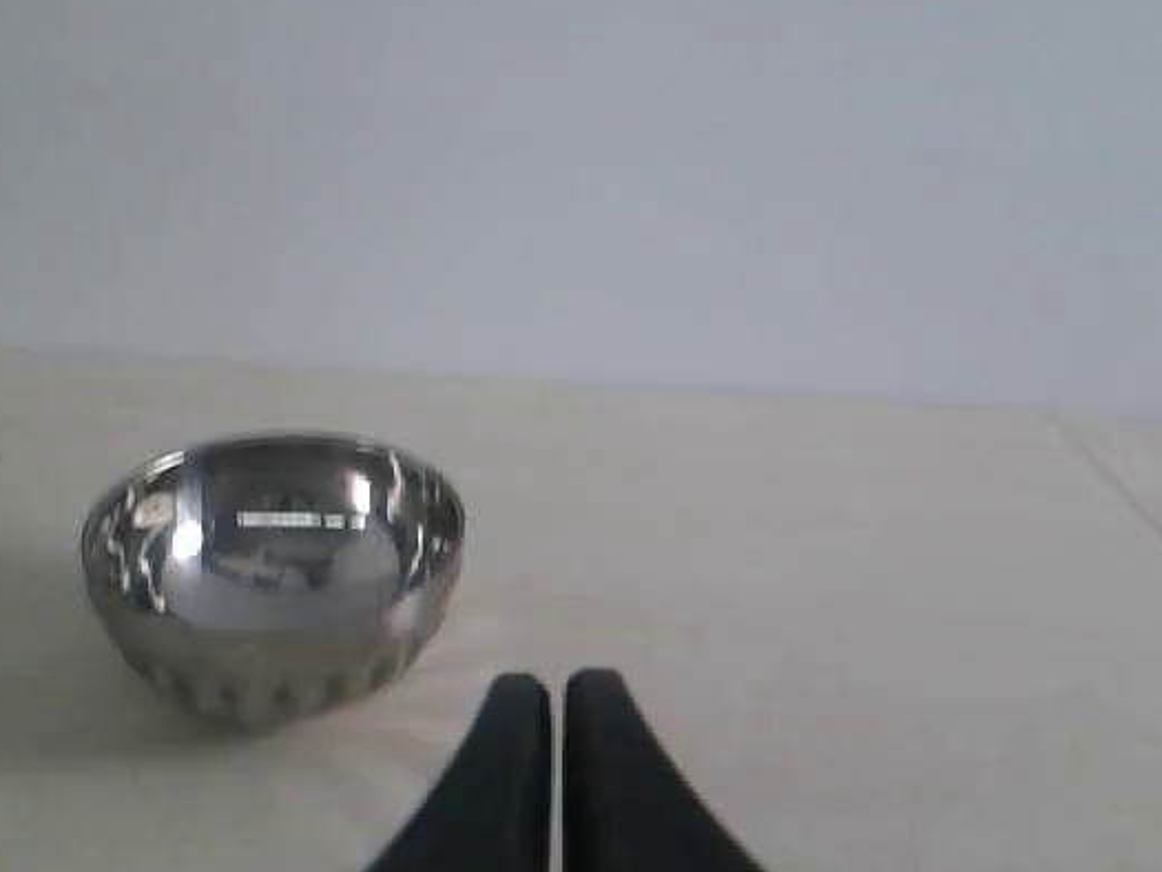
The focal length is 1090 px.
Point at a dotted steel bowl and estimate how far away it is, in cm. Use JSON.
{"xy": [275, 572], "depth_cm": 45.7}
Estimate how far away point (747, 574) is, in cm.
51.8
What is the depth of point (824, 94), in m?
0.607
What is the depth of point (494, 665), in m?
0.444
